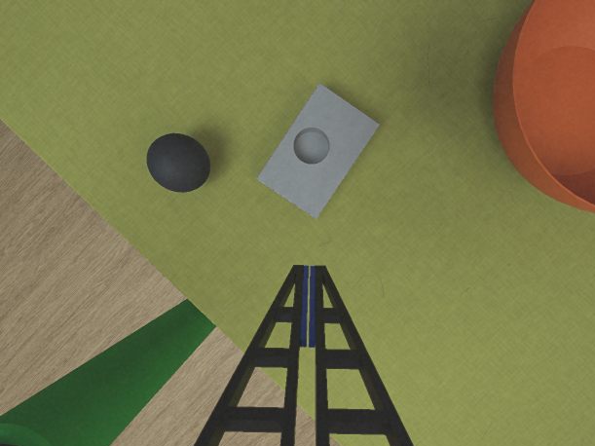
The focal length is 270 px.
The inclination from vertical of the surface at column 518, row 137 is 2°.
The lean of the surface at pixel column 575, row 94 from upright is 90°.
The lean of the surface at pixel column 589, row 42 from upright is 55°.
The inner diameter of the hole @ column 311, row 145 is 2.8 cm.
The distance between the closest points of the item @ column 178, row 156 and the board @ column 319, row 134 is 3.6 cm.
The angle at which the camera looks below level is 87°.
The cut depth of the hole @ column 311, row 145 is 1.0 cm.
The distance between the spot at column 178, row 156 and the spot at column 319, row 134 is 10.5 cm.
